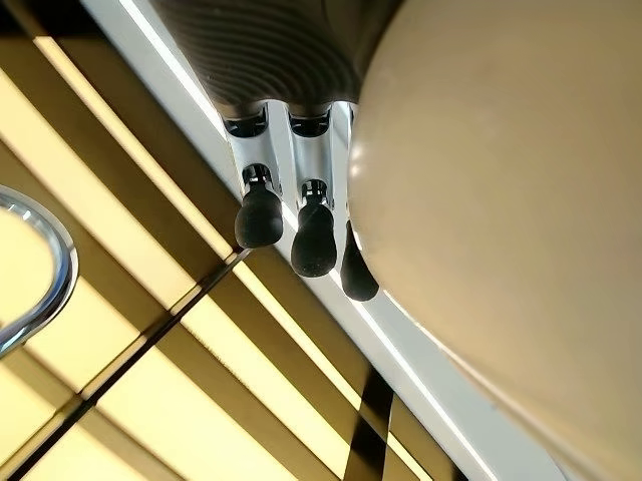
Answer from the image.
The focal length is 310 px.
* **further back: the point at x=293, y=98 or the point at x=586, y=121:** the point at x=293, y=98
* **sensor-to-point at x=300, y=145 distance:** 13 centimetres
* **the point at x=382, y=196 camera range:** 7 centimetres
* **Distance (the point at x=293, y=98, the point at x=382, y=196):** 4 centimetres
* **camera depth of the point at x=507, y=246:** 6 centimetres
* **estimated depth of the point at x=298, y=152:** 13 centimetres
